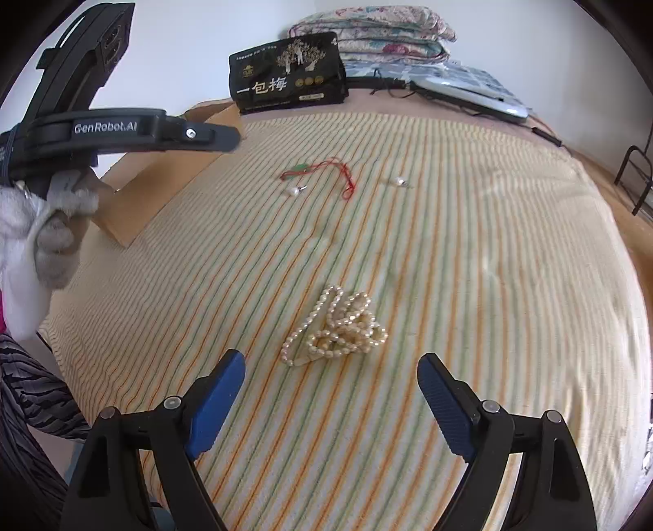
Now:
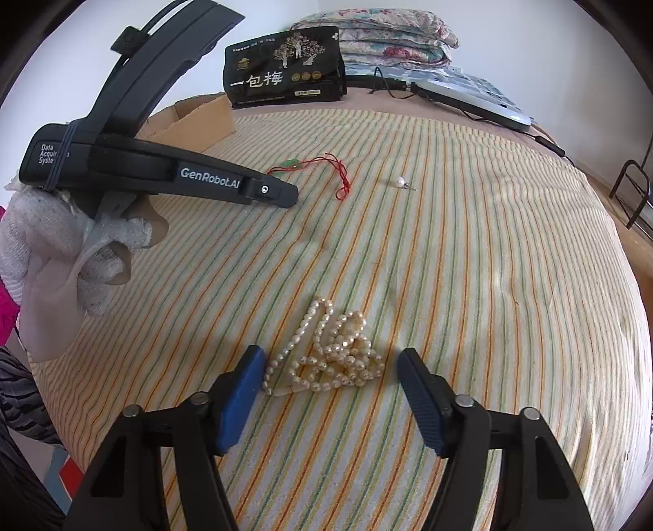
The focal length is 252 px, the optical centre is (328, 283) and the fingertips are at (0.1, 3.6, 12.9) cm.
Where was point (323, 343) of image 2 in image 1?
[335, 318]
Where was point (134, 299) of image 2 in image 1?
[166, 292]
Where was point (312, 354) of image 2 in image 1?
[326, 328]
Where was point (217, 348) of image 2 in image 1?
[244, 328]
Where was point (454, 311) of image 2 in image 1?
[446, 291]
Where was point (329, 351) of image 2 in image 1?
[339, 324]
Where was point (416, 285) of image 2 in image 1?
[412, 270]
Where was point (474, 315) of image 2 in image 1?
[464, 294]
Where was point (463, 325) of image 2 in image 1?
[454, 302]
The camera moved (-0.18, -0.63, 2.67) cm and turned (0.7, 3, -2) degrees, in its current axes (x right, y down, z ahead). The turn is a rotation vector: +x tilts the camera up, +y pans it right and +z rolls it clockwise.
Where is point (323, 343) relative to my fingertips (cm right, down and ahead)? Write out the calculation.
Same point in image 1: (335, 318)
Lens distortion: small
With the camera's turn undone = (335, 318) rotated by (-0.7, -3, 2) degrees = (321, 321)
Parallax in y = 321 - 343 = -22 px
Pixels from centre = 321 - 283 = 38 px
Depth = (focal length × move down - pixels from centre × move ahead) / parallax = (252 × (-0.63) - 38 × 2.67) / (-22) = (-158.76 - 101.46) / (-22) = -260.22 / (-22) = 11.8 cm
Right of the camera = (x - centre x) × depth / focal length = (323 - 328) × 11.8 / 252 = -0.2 cm
Down from the camera = (y - centre y) × depth / focal length = (343 - 283) × 11.8 / 252 = 2.8 cm
From the fingertips = (right, down, depth) - fingertips = (-0.2, 2.8, 11.8) - (0.1, 3.6, 12.9) = (-0.3, -0.8, -1.1) cm
Between the fingers? maybe
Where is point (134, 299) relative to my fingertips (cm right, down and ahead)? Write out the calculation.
Same point in image 1: (166, 292)
Lens distortion: too large to triangulate
Depth ≈ 14.7 cm
Right of the camera ≈ -14.5 cm
Down from the camera ≈ 1.1 cm
From the fingertips = (right, down, depth) - fingertips = (-14.5, 1.1, 14.7) - (0.1, 3.6, 12.9) = (-14.6, -2.5, 1.8) cm
Between the fingers? no
